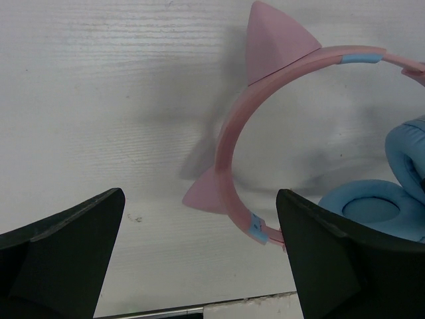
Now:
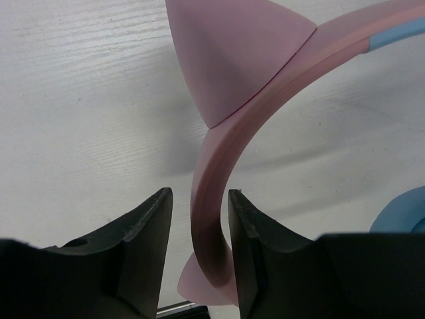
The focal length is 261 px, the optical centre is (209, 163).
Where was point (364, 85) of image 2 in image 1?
[386, 127]
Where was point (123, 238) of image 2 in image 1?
on the gripper
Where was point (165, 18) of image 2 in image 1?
[223, 37]
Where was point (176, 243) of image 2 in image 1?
[187, 247]
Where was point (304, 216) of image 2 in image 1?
hidden
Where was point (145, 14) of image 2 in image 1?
[205, 31]
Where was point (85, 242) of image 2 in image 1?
on the gripper
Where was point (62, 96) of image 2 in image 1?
[111, 91]
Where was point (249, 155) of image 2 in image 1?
[271, 175]
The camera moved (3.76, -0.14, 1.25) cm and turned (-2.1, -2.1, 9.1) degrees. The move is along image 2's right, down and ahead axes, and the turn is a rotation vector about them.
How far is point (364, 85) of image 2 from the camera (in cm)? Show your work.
Same point in image 1: (386, 127)
Lens distortion: small
Corrected for the turn = (386, 127) rotated by (2.1, 2.1, -9.1) degrees = (393, 87)
Disparity in x = 393 - 364 = 29 px
Pixels from centre = 393 - 209 = 184 px
Depth = (focal length × move right - pixels from centre × move ahead) / disparity = (261 × 3.76 - 184 × 1.25) / 29 = (981.36 - 230) / 29 = 751.36 / 29 = 25.9 cm
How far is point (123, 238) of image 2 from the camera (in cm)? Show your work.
Same point in image 1: it moves with the camera, so can't triangulate
Depth ≈ 7.7 cm
